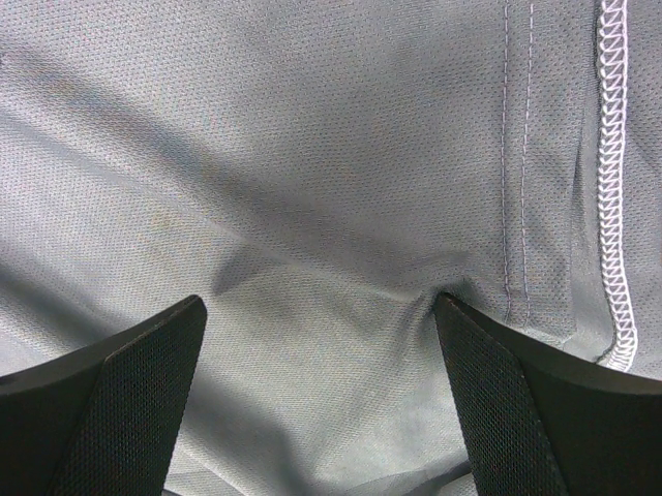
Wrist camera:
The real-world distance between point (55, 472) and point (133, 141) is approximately 0.098 meters.
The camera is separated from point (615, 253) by 0.133 meters.
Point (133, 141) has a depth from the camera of 0.132 meters.
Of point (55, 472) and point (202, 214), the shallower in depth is point (55, 472).
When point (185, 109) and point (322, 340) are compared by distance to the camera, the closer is point (185, 109).
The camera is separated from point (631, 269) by 0.135 meters.
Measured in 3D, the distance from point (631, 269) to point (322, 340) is 0.113 meters.
